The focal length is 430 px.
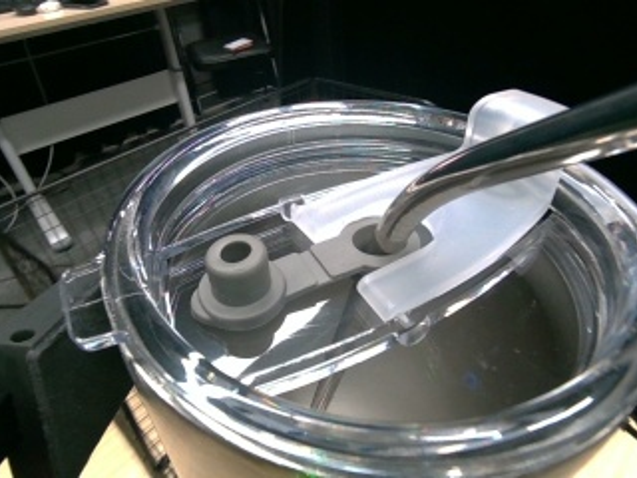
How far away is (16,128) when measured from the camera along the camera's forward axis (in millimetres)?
1652

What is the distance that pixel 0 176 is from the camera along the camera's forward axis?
174.8 cm

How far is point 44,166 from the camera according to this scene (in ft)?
6.258

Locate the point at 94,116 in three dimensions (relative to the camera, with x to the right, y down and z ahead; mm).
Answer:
(-950, -520, 1828)

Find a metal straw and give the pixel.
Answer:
(532, 130)

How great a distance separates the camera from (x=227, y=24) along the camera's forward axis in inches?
87.74

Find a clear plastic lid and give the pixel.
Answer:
[395,287]

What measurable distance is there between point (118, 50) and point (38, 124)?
442 mm

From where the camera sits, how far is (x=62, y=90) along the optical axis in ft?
5.739

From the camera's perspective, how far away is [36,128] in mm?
1701

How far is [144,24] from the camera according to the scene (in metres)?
1.808

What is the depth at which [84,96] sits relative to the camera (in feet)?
5.804

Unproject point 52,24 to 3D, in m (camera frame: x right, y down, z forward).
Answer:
(-0.771, -0.622, 1.246)
